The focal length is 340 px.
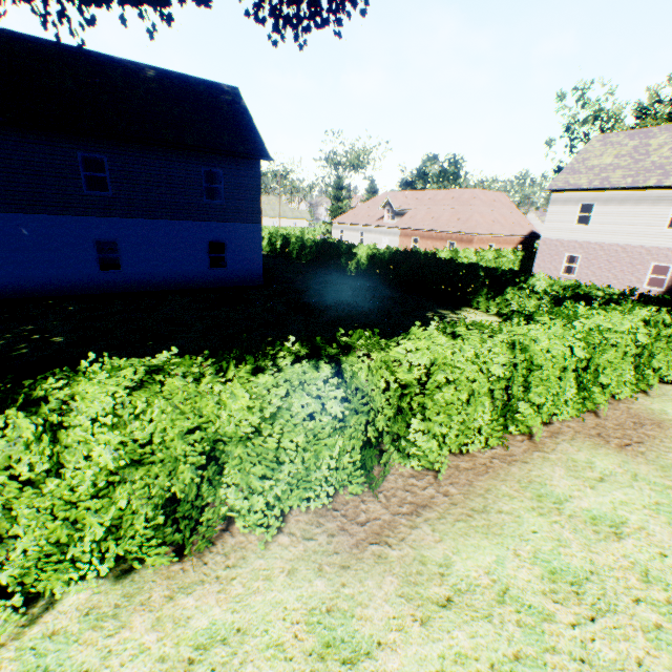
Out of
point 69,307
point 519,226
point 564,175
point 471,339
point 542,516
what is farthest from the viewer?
point 519,226

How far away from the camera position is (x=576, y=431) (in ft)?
24.0

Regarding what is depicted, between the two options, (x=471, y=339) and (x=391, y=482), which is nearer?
(x=391, y=482)

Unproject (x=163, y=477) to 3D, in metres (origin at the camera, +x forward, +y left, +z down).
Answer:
(3.69, 1.90, 1.55)

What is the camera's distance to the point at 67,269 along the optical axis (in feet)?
50.1

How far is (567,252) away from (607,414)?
21.3 m

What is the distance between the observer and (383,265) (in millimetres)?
23000

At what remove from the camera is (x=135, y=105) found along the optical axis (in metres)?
16.1

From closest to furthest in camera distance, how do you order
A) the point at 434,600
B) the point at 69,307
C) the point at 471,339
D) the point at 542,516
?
1. the point at 434,600
2. the point at 542,516
3. the point at 471,339
4. the point at 69,307

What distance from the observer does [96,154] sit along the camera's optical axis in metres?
14.6

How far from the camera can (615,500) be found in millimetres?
5469

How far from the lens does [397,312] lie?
16.0 metres

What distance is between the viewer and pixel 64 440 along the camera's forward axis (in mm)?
3230

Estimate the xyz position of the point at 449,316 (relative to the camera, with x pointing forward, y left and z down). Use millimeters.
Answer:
(15836, -5369, -916)

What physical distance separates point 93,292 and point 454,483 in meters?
17.7

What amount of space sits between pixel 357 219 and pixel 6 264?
38.3 m

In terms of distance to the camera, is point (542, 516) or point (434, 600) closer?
point (434, 600)

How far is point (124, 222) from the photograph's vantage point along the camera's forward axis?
1583 centimetres

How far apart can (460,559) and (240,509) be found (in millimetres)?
2889

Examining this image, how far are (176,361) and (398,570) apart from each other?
3.84 meters

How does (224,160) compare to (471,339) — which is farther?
(224,160)

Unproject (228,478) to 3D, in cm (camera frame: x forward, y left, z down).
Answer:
(415, 133, 176)

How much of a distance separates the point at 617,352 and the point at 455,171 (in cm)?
5214
